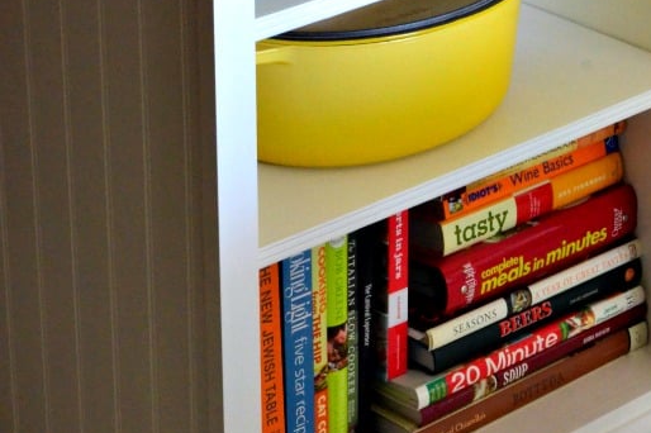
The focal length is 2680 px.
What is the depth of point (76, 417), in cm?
254.6
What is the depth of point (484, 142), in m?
2.589
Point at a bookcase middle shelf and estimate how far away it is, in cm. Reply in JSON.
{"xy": [519, 128], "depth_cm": 261.7}
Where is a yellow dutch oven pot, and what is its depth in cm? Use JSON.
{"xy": [390, 71], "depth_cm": 249.2}
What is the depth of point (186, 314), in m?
2.362
